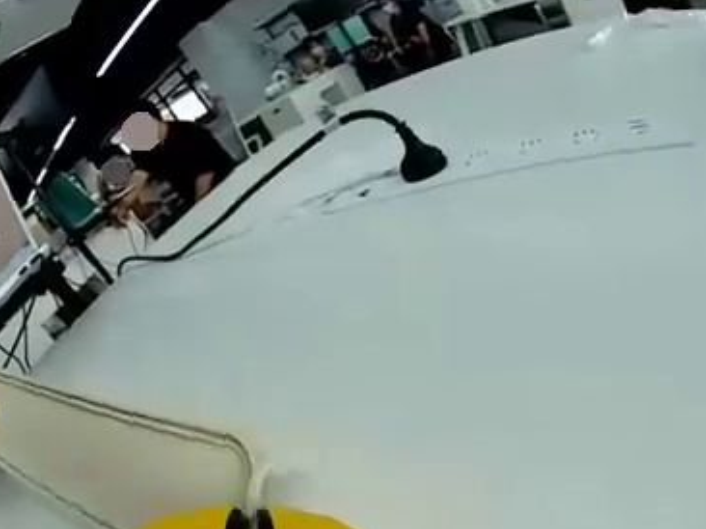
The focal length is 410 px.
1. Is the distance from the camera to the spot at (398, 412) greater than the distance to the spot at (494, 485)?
yes
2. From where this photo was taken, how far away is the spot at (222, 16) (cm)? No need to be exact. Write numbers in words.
four hundred sixty-eight centimetres
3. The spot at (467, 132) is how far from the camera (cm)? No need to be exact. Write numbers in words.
thirty-four centimetres
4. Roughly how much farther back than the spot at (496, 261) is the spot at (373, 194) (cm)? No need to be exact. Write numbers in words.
fourteen centimetres
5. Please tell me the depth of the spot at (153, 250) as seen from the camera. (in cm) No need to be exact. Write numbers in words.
sixty centimetres
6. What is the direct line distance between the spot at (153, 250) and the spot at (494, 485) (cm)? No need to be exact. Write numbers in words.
sixty-three centimetres
